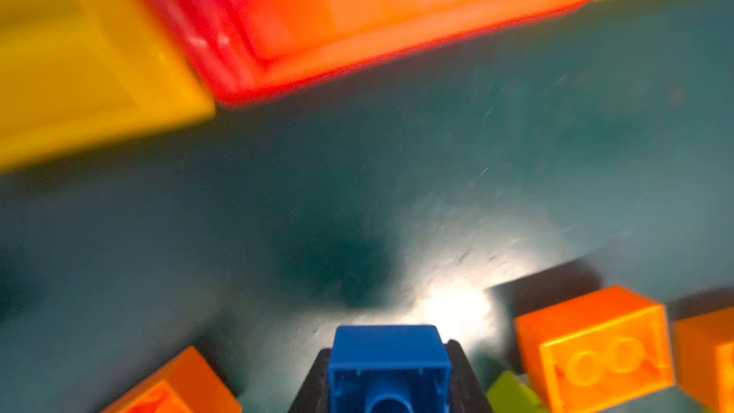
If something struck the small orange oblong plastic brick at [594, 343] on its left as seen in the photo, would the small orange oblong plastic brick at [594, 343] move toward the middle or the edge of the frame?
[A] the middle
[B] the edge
B
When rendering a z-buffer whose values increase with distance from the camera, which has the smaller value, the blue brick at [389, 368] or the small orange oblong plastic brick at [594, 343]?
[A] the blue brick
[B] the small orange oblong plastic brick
A
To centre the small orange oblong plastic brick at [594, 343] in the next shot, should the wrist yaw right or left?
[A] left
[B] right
B
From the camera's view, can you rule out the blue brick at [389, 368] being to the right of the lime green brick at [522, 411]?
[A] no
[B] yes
B
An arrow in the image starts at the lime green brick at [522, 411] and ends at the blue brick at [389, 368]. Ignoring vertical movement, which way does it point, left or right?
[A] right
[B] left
B
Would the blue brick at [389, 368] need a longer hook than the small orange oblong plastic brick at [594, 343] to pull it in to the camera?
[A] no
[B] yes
A
